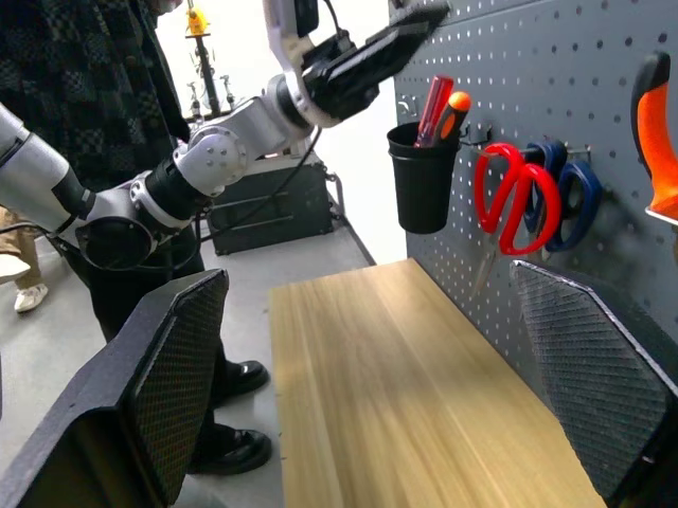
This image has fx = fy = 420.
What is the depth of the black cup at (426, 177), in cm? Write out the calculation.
Real size ≈ 6.3 cm
Endpoints: (396, 181), (451, 174)
Size in the image = √((451 - 396)² + (181 - 174)²) = 55 px
Distance from the camera = focal length × real size / size in the image = 420 × 6.3 / 55 = 48.1 cm
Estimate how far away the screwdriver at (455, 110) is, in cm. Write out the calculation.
Real size ≈ 5.4 cm
Endpoints: (443, 144), (462, 91)
Size in the image = √((462 - 443)² + (144 - 91)²) = 56 px
Distance from the camera = focal length × real size / size in the image = 420 × 5.4 / 56 = 40.5 cm
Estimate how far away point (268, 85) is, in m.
0.380
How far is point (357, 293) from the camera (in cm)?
71.9
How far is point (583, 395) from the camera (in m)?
0.076
